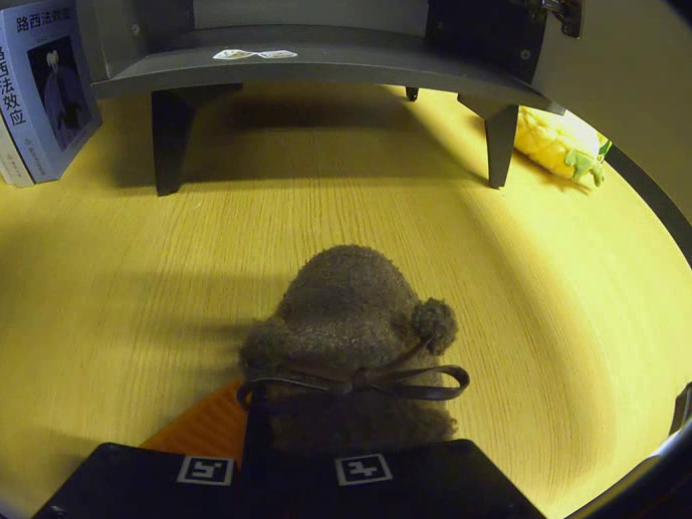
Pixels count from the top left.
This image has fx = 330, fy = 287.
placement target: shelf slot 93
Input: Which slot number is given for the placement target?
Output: The placement target is slot 93.
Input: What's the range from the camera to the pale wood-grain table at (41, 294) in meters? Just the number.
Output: 0.153
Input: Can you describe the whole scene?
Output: A fuzzy brown plush item with a dark bow sits at the gripper's black jaws, with something orange beside it. Behind it is a dark stand on short legs, with a book with Chinese writing on the left and a yellow item with green parts on the right. Everything is on a pale wood-grain surface in yellowish light.
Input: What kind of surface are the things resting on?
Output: They are resting on a pale wood-grain tabletop.
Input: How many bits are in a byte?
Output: Eight bits
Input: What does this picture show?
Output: A gripper's black jaws are at a fuzzy brown plush item with a thin dark bow, on a wood-grain table with a dark shelf-like stand behind it.
